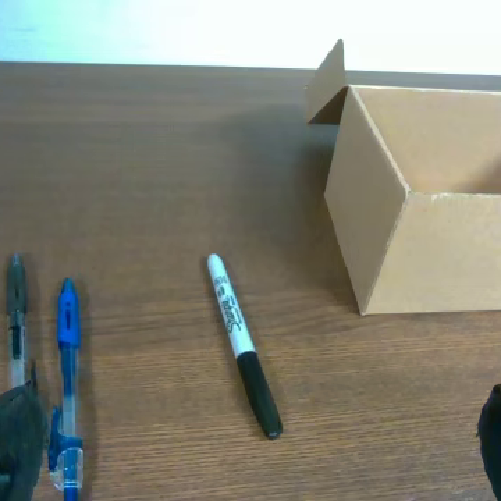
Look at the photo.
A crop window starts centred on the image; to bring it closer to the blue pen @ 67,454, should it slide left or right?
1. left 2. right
1
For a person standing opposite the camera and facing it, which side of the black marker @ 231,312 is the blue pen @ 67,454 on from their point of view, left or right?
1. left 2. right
2
